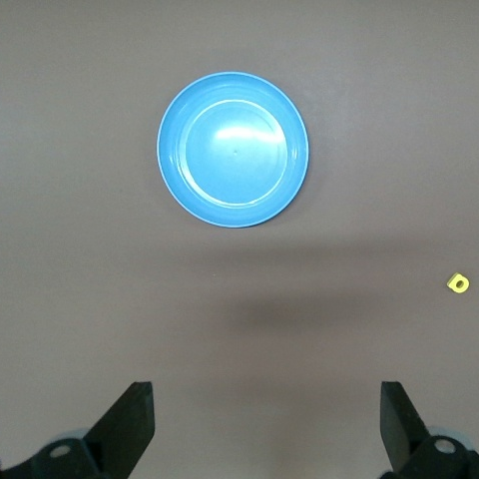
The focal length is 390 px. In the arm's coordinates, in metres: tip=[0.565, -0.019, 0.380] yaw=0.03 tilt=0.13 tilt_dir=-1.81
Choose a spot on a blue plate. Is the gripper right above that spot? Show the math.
Blue plate: at (233, 149)
Spot straight below the gripper: (294, 229)
Gap right in the image ≈ -0.082 m
Gap up in the image ≈ 0.111 m
Image right, in the arm's axes = (cos(yaw), sin(yaw)) = (cos(0.03), sin(0.03)) = (1.000, 0.030)
Image up, in the arm's axes = (-sin(yaw), cos(yaw)) = (-0.030, 1.000)
Move = gap right × image right + gap up × image up = -0.082 × (1.000, 0.030) + 0.111 × (-0.030, 1.000) = (-0.085, 0.109) m
Target = tip + move = (0.565, -0.019) + (-0.085, 0.109) = (0.480, 0.090) m
Distance to move = √((-0.085)² + 0.109²) = 0.138 m
Lined up (within 0.02 m)? 0.138 ≥ 0.02, so no
